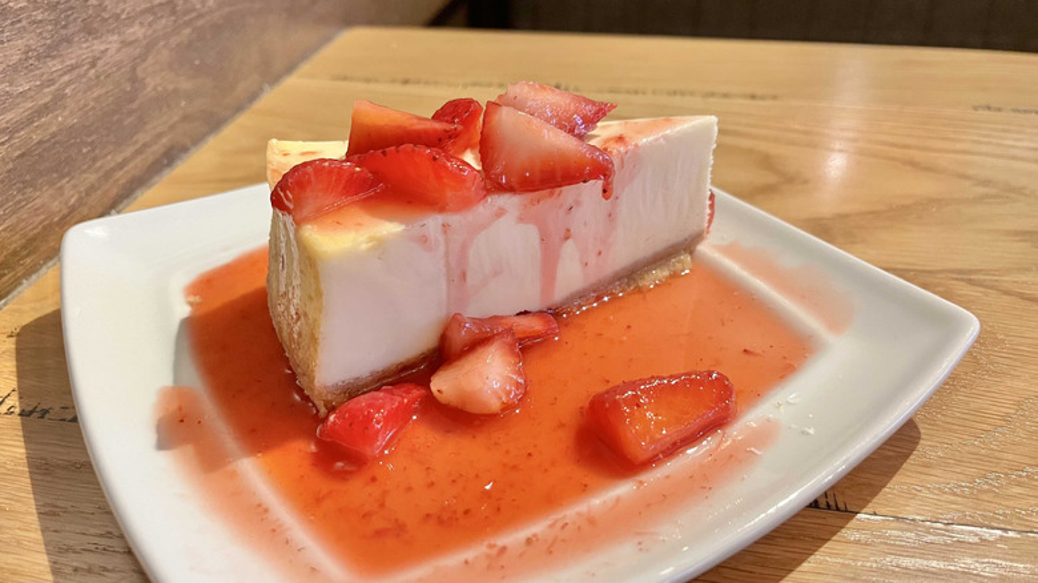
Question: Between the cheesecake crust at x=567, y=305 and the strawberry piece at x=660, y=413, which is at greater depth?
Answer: cheesecake crust

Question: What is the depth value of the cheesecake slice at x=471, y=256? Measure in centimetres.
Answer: 23.6

